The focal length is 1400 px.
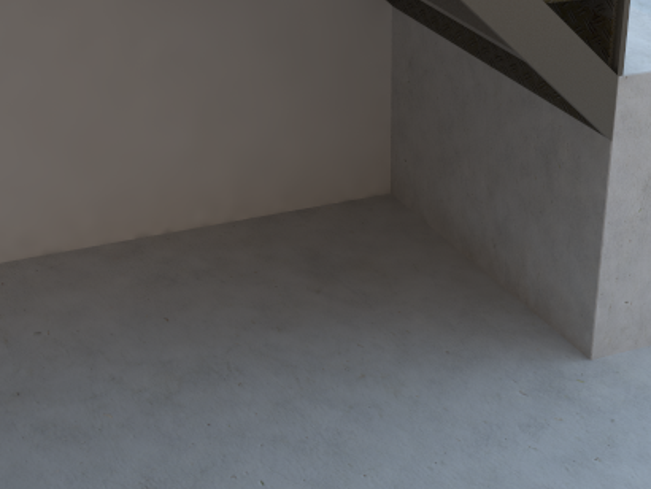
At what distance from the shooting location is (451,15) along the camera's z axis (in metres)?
3.28

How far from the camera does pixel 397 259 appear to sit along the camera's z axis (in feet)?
13.1

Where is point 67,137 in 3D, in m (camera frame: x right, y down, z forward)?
(-0.68, -0.28, 3.93)

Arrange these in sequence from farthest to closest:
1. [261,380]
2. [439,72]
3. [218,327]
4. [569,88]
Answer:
[439,72] → [218,327] → [261,380] → [569,88]

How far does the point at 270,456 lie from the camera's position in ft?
10.2

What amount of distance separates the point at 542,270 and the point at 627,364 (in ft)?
1.13

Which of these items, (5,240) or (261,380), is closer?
(261,380)

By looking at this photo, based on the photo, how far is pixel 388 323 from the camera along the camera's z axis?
3649 mm

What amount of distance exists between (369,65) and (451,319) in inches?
36.2

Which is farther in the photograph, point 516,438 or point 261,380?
point 261,380

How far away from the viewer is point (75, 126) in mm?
3925

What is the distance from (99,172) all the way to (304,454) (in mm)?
1250

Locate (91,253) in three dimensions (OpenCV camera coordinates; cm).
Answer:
(-65, 3, 404)

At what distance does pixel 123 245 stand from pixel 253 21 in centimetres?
72

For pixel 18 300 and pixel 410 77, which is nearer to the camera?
pixel 18 300

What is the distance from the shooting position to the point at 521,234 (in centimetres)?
368

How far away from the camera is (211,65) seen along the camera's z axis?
401cm

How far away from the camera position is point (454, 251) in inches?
159

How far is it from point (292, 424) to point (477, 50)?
1142mm

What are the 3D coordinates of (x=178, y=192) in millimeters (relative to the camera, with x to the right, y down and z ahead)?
(-414, -141, 4122)

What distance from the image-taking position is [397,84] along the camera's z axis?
4.22 meters

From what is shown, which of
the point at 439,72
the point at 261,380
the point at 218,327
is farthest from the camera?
the point at 439,72

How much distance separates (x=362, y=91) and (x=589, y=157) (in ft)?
3.54
